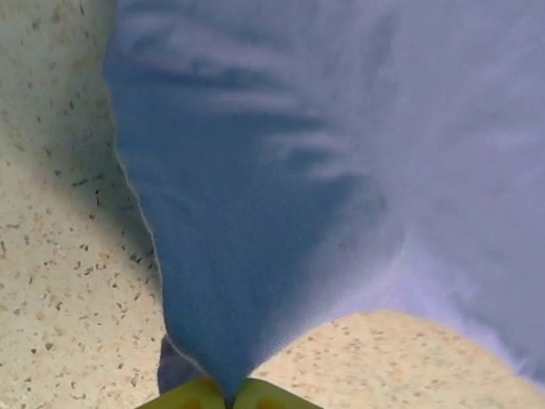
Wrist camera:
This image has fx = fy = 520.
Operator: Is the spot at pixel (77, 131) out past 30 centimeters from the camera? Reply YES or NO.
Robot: NO.
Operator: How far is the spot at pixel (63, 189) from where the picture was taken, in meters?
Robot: 0.215 meters.
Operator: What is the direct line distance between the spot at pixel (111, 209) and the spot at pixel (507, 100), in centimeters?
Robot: 25.7 centimeters.
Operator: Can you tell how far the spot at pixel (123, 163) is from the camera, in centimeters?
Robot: 21.8 centimeters.
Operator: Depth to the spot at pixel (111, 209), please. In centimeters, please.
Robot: 22.7 centimeters.
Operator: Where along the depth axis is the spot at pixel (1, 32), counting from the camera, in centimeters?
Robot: 20.0 centimeters.
